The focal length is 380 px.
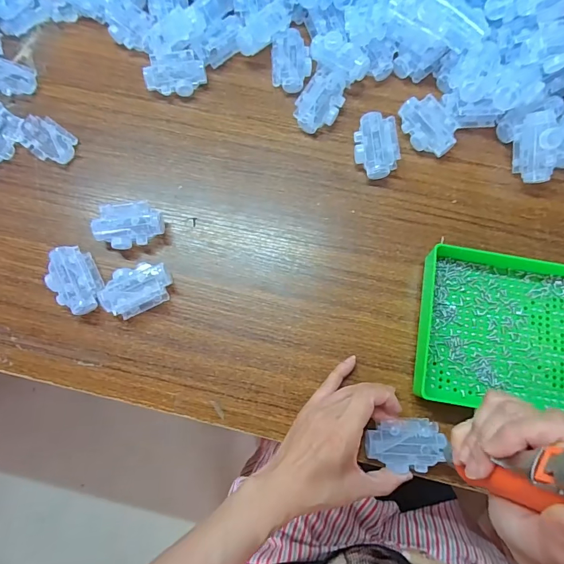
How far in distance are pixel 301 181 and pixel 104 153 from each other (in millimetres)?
231

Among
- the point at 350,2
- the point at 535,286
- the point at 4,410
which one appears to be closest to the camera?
the point at 535,286

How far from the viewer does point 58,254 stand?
15.16 inches

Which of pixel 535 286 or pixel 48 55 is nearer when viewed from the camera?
pixel 535 286

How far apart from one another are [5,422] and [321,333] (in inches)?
40.10

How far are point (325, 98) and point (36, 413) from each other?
3.459ft

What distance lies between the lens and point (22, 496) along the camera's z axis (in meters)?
0.998

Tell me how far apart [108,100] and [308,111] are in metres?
0.243

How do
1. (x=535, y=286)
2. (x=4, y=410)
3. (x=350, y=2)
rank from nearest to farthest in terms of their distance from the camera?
(x=535, y=286) → (x=350, y=2) → (x=4, y=410)

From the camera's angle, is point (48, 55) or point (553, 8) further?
point (48, 55)

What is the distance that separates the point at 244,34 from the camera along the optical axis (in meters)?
0.439

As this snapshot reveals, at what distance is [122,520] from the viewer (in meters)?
1.136

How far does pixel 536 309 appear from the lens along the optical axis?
37.8 centimetres

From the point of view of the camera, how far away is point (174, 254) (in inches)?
16.25

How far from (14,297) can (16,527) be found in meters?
0.964

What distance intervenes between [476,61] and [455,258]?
206 mm

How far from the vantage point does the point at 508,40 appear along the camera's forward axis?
415 millimetres

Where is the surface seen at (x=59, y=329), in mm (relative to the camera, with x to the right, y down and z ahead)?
(-228, 49, 392)

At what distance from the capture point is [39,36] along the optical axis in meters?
0.475

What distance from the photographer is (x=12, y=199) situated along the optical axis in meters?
0.423

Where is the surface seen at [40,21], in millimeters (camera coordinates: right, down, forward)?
(-300, -323, 474)

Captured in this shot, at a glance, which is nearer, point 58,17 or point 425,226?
point 425,226

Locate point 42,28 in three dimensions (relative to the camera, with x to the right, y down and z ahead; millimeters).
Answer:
(-300, -318, 479)
